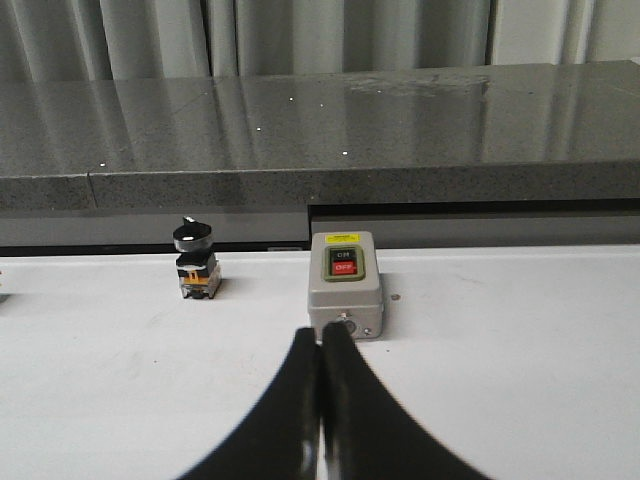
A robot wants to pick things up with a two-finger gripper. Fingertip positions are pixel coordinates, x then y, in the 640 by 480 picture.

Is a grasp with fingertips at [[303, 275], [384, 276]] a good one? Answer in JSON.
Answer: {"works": true}

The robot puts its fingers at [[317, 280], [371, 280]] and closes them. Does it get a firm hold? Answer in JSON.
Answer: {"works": false, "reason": "too_narrow"}

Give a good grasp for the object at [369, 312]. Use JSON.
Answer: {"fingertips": [[298, 287], [388, 284]]}

